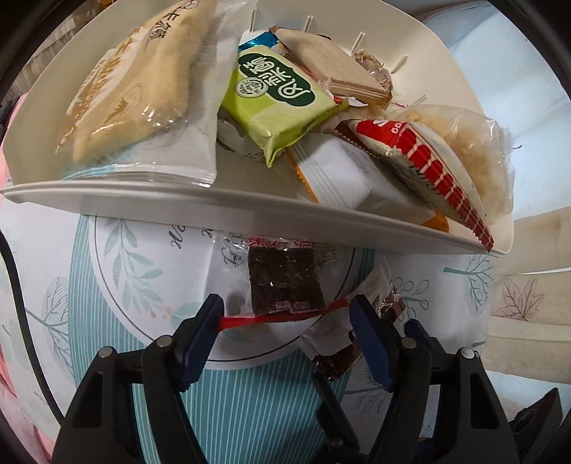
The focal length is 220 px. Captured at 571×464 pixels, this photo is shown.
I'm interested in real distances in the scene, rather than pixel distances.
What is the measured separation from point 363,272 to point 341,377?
0.248 ft

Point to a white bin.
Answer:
(250, 203)

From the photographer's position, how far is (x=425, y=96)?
141 mm

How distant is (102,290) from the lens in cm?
10.8

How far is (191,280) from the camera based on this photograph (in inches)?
4.74

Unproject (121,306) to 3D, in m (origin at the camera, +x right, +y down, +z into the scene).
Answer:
(-0.106, 0.042, 0.110)

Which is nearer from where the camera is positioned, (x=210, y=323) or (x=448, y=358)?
(x=448, y=358)

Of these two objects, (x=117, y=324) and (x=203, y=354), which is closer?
(x=203, y=354)

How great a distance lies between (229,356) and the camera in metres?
0.119

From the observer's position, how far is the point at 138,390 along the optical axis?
4.02 inches

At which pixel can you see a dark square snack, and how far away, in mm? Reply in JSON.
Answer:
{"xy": [286, 282], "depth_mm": 114}

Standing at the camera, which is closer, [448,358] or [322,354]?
[448,358]

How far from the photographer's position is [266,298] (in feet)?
0.358

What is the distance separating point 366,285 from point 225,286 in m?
0.087

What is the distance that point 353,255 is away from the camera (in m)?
0.138

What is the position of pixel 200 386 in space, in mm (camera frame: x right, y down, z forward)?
(-55, 94, 113)

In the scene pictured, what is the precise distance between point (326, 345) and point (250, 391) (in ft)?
0.192

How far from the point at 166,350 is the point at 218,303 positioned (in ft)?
0.132

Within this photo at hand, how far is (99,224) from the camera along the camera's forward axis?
111mm
